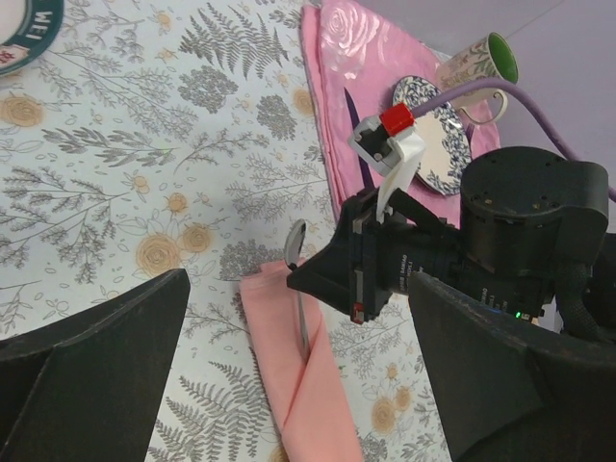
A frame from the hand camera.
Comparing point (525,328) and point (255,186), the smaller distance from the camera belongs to point (525,328).
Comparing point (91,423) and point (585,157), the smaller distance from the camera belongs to point (91,423).
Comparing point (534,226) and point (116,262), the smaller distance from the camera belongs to point (534,226).
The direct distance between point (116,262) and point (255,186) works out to 168 mm.
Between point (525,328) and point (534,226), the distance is 125 mm.
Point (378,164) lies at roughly 264 mm from the camera.
